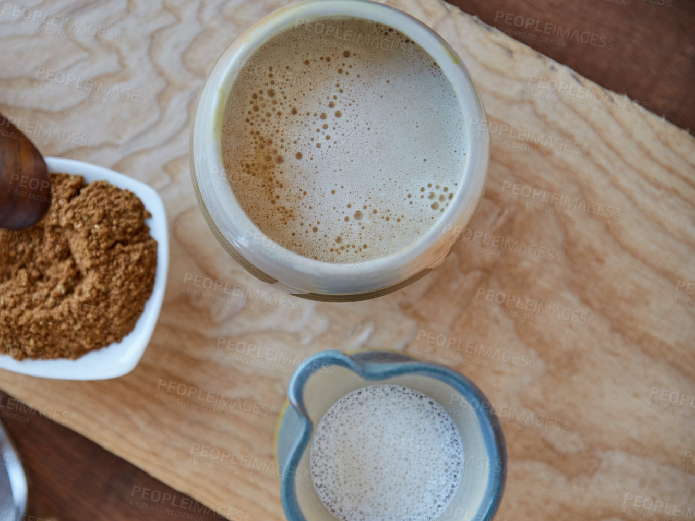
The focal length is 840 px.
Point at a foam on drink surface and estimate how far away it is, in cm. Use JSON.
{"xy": [343, 140], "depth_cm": 23.1}
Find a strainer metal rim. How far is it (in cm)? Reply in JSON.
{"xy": [0, 439], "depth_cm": 30.7}
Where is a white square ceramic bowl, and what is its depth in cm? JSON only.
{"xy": [93, 360], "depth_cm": 28.0}
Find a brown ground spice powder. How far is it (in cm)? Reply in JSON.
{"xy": [63, 275], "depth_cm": 27.6}
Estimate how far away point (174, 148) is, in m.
0.291
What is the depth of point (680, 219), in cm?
28.6
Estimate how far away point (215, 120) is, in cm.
22.2
